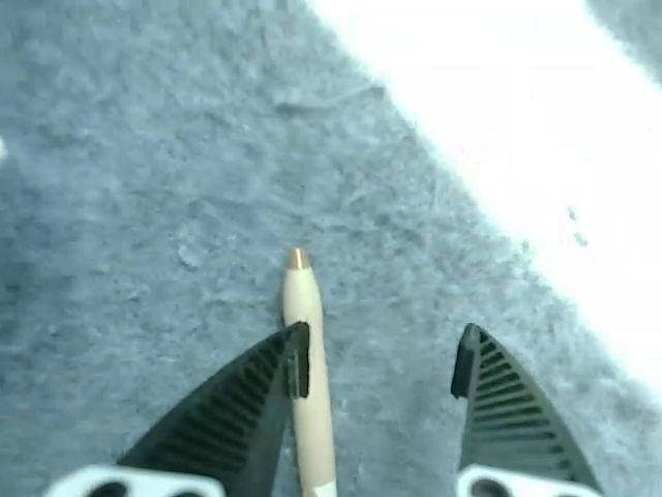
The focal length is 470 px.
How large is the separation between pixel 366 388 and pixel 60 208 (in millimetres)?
101

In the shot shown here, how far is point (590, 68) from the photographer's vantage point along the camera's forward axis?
0.134m

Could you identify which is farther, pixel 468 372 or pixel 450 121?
pixel 450 121

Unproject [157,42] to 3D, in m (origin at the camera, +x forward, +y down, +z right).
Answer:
(0.126, -0.055, -0.050)

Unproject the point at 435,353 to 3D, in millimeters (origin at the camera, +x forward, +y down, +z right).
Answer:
(139, 31, 28)

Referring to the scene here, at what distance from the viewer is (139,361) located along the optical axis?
0.444ft

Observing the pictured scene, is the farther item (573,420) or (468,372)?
(573,420)

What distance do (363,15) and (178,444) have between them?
11.4cm

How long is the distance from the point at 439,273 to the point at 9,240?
121 millimetres

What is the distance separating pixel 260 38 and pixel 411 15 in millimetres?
42

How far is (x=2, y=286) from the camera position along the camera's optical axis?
0.131m

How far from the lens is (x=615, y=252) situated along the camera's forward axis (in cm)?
14.0

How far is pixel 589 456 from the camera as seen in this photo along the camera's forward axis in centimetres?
14.6

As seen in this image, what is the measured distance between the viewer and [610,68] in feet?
0.442

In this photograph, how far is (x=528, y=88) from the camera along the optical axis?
0.438ft

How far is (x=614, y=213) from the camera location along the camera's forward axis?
139 mm

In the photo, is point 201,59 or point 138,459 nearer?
point 138,459

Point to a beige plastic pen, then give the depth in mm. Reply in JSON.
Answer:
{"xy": [317, 427], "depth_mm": 135}
